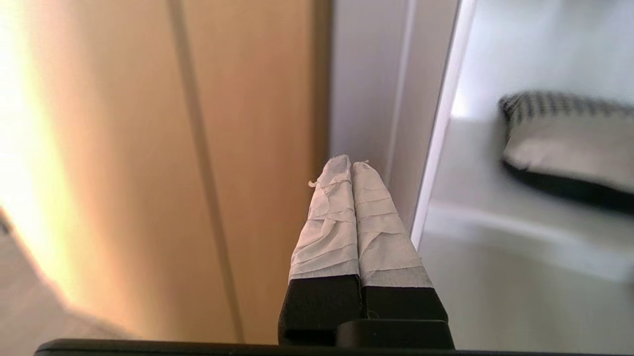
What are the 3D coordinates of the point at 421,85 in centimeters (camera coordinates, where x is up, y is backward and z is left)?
(11.8, -39.3, -12.7)

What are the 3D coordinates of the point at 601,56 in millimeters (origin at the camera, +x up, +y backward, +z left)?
(281, -714, -635)

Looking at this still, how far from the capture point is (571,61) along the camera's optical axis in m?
0.738

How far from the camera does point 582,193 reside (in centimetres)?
56.6

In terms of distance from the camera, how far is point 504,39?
76.9 centimetres

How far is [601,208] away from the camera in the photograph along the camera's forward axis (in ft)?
1.830

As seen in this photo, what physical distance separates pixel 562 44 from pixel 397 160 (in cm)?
59.3

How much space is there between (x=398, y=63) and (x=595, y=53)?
63.7 centimetres

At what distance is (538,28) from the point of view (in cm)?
73.2

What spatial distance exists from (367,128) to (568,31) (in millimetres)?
618

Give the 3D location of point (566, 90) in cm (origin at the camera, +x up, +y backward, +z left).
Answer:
(22.2, -76.8, -60.0)

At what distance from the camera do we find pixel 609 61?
2.337 ft

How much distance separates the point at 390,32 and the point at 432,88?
0.275 feet

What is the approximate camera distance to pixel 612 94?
735 mm

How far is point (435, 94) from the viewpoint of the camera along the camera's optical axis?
0.395m

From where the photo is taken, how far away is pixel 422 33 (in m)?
0.361
